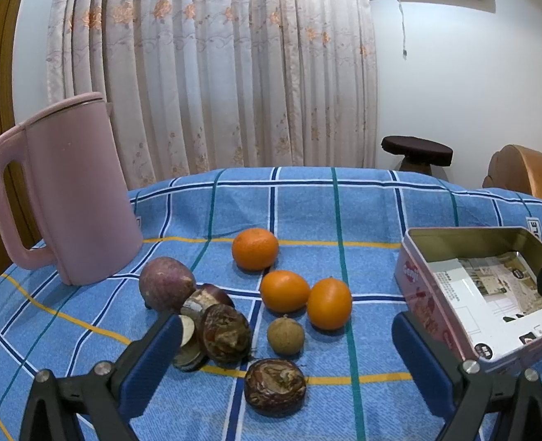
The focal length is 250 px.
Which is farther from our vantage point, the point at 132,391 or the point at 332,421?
the point at 332,421

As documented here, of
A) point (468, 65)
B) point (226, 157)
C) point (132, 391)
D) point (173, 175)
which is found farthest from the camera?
point (468, 65)

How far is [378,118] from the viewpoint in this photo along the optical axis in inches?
86.77

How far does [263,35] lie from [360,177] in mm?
1161

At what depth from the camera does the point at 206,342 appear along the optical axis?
0.145 meters

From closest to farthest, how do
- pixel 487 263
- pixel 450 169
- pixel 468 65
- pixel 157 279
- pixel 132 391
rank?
pixel 132 391 → pixel 157 279 → pixel 487 263 → pixel 468 65 → pixel 450 169

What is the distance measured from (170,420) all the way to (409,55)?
106.38 inches

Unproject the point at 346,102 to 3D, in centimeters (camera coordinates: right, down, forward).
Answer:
(57.5, -94.2, 177.6)

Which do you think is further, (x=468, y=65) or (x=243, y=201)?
(x=468, y=65)

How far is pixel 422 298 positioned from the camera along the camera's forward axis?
0.163 metres

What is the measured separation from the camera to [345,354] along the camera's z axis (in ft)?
0.511

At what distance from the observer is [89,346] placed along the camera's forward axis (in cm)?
16.0

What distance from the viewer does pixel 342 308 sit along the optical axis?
0.168 m

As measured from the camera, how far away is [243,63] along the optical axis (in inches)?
40.96

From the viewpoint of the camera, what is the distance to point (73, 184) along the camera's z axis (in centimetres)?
21.0

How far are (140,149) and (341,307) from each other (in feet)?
2.946

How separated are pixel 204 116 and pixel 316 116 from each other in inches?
31.64

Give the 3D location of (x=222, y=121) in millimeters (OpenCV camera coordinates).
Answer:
(-228, -460, 1088)

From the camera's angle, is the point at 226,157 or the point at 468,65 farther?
the point at 468,65

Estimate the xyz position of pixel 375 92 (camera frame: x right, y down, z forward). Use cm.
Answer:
(96.0, -123.1, 201.8)

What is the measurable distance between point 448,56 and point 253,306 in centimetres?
259.4

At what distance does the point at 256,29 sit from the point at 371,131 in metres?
1.530

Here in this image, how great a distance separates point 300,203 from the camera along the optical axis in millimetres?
300
